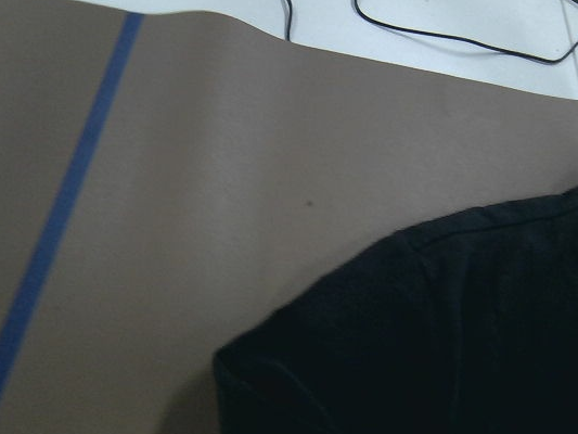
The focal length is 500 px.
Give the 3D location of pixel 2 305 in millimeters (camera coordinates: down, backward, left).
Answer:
(39, -225, 126)

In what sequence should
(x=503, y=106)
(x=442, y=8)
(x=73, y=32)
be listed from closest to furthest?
(x=73, y=32) → (x=503, y=106) → (x=442, y=8)

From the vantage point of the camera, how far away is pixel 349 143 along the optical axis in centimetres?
29.8

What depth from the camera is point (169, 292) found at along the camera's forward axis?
0.784ft

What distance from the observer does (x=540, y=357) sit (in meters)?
0.247

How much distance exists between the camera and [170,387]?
219mm

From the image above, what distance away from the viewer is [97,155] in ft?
0.877

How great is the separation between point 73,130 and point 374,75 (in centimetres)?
18.3

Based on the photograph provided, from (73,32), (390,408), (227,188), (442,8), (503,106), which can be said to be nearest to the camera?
(390,408)

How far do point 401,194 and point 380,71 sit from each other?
0.302 feet

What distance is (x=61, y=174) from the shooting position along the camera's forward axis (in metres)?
0.259

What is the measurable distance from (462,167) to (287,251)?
0.124m

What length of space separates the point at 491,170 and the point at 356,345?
0.149 meters

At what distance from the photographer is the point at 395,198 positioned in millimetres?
285

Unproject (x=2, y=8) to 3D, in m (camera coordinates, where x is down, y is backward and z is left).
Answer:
(-0.122, -0.304, 0.167)

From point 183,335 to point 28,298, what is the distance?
0.070 m

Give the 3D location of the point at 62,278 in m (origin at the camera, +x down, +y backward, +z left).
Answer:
(0.028, -0.235, 0.104)

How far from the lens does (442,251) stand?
0.266 metres

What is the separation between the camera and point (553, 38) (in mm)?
546

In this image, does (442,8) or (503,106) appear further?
(442,8)

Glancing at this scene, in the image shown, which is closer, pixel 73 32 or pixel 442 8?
pixel 73 32

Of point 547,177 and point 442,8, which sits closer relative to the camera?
point 547,177

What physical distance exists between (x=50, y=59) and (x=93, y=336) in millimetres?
164
